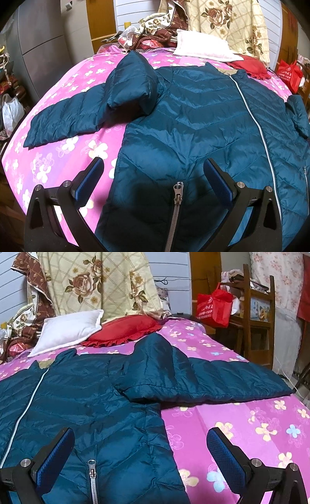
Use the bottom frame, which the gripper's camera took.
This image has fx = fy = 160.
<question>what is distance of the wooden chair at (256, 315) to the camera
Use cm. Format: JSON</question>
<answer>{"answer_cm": 93.7}</answer>
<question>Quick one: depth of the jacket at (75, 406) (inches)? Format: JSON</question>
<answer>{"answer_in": 10.8}</answer>
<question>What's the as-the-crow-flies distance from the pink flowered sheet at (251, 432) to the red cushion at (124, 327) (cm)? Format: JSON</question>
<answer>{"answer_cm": 68.0}</answer>
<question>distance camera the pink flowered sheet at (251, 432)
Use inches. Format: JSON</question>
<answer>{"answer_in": 9.3}</answer>
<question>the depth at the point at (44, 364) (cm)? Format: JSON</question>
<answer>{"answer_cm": 46.5}</answer>
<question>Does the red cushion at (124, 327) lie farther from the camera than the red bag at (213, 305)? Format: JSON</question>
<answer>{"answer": false}</answer>
